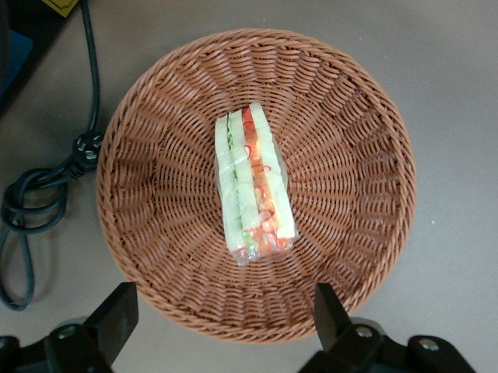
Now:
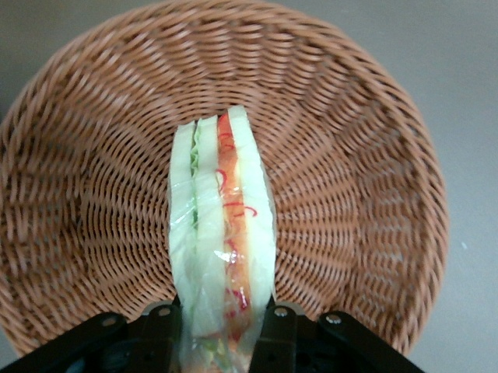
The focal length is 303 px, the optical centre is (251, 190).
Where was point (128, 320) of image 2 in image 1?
[181, 251]
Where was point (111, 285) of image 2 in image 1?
[172, 225]
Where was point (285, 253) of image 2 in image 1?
[299, 212]
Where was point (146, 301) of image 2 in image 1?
[196, 238]
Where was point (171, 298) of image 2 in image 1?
[215, 237]
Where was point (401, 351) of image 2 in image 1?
[374, 284]
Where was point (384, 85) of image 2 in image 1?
[380, 98]
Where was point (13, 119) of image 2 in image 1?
[128, 101]
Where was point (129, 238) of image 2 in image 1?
[188, 192]
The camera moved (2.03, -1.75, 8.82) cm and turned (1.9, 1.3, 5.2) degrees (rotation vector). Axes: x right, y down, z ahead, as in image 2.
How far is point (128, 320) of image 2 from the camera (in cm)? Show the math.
In image 1: (181, 251)
Lens distortion: small
Without the rotation = (181, 251) rotated by (-1.9, -1.3, -5.2) degrees = (180, 268)
Parallax in x = 180 − 128 = 52 px
Pixels from centre = 180 − 251 = -71 px
Depth = (focal length × move right − pixels from centre × move ahead) ÷ parallax = (303 × 2.03 − (-71) × 8.82) ÷ 52 = (615.09 − (-626.22)) ÷ 52 = 1241.31 ÷ 52 = 23.9 cm
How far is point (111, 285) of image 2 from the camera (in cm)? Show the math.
In image 1: (172, 225)
Lens distortion: small
Without the rotation = (172, 225) rotated by (-1.9, -1.3, -5.2) degrees = (168, 243)
Parallax in x = 168 − 111 = 57 px
Pixels from centre = 168 − 251 = -83 px
Depth = (focal length × move right − pixels from centre × move ahead) ÷ parallax = (303 × 2.03 − (-83) × 8.82) ÷ 57 = (615.09 − (-732.06)) ÷ 57 = 1347.15 ÷ 57 = 23.6 cm
